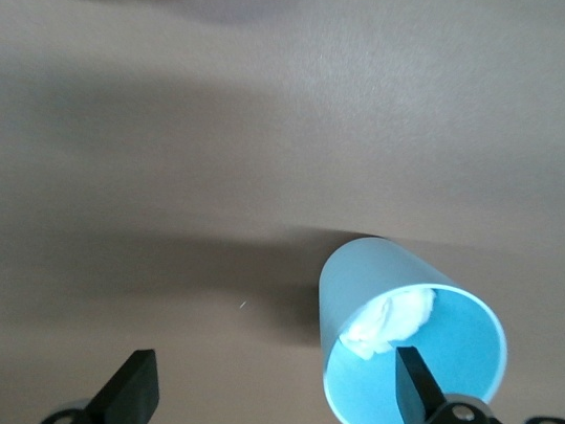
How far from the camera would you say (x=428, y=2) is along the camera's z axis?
0.640 ft

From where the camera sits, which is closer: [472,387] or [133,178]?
[472,387]

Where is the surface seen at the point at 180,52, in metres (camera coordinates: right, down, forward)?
(-0.049, -0.077, 0.198)

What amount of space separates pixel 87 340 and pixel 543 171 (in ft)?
0.926

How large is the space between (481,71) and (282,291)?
0.163 meters

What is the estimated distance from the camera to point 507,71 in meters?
0.207

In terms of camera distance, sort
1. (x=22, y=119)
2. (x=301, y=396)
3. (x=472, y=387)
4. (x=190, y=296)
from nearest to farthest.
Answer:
(x=472, y=387)
(x=22, y=119)
(x=190, y=296)
(x=301, y=396)

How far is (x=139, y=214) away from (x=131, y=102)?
58 mm

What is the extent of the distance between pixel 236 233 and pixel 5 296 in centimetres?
13.2

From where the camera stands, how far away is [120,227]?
0.731 feet

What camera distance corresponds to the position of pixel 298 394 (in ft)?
0.857

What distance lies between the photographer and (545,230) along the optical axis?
0.235 metres

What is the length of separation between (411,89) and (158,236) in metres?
0.156

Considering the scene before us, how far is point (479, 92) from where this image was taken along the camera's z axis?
0.209 metres

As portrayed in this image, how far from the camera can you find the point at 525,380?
26.9cm

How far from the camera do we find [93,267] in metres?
0.229

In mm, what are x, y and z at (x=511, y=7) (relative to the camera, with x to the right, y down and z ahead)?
(116, -104, 197)

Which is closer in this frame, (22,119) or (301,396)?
(22,119)

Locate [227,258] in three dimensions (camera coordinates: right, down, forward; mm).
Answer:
(-30, 26, 231)

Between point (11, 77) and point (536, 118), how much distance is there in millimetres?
270

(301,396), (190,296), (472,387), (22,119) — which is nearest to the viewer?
(472,387)

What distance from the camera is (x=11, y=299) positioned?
232 mm
